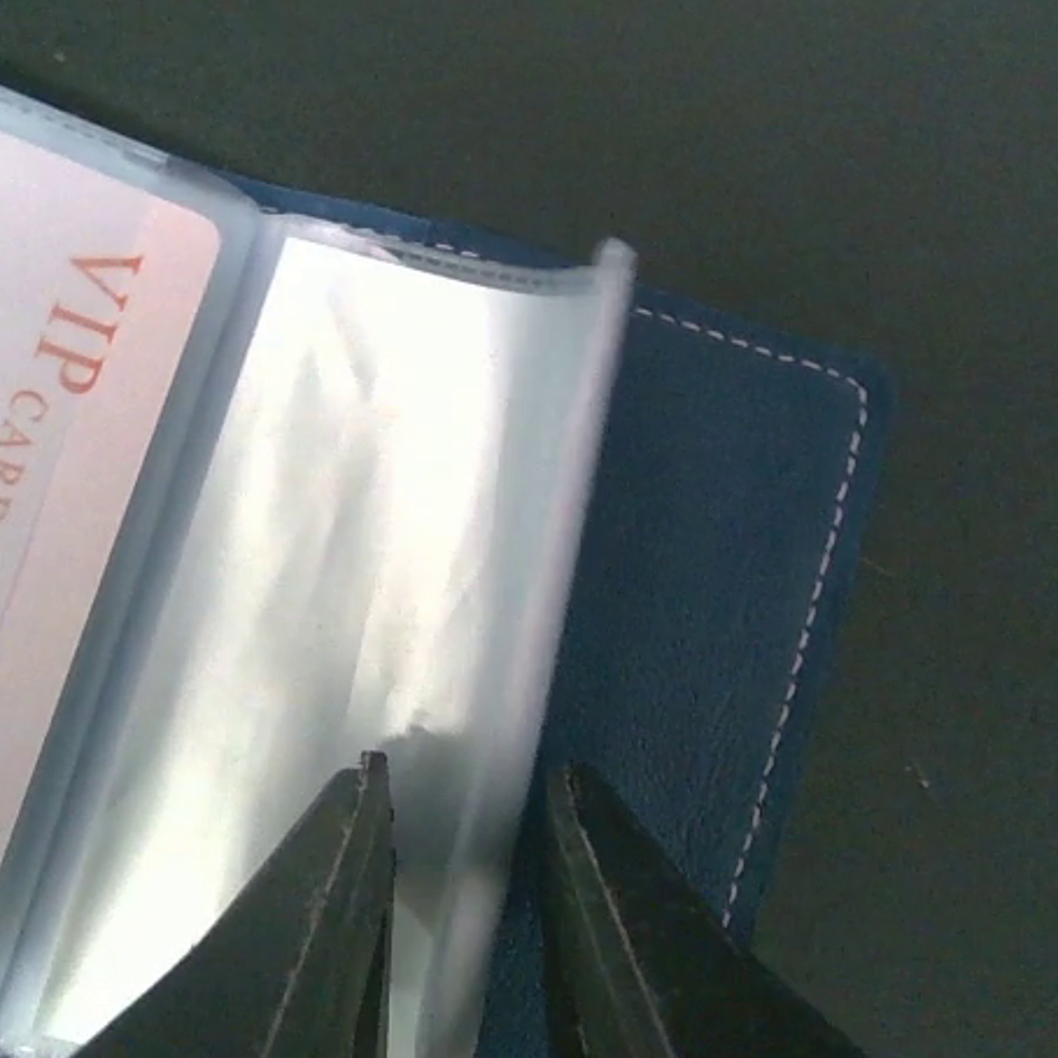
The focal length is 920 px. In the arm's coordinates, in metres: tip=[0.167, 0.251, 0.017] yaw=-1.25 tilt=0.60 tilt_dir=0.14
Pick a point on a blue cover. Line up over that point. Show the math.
Blue cover: at (739, 464)
Where the gripper would land: (469, 819)
Offset right in the picture ≈ 0.037 m
Offset up in the picture ≈ 0.041 m
Picture right, in the arm's axes = (cos(yaw), sin(yaw)) = (cos(-1.25), sin(-1.25)) = (0.315, -0.949)
Picture up, in the arm's axes = (-sin(yaw), cos(yaw)) = (0.949, 0.315)
Move = offset right × picture right + offset up × picture up = 0.037 × (0.315, -0.949) + 0.041 × (0.949, 0.315) = (0.051, -0.022) m
New position = tip + move = (0.167, 0.251) + (0.051, -0.022) = (0.218, 0.229) m
Length of the move = √(0.051² + (-0.022)²) = 0.056 m
Lined up before the move (within 0.02 m)? 0.056 ≥ 0.02, so no
